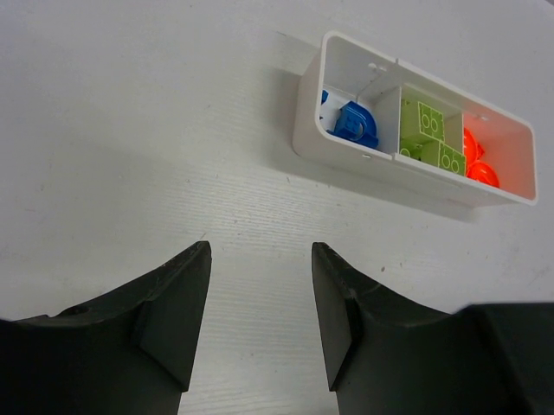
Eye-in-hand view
How far past the fingertips, in the pointing direction, is the tray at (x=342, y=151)? No need to be exact. Don't use digits. Thirteen centimetres
With respect to the gripper, is the tray located on the left or on the right? Right
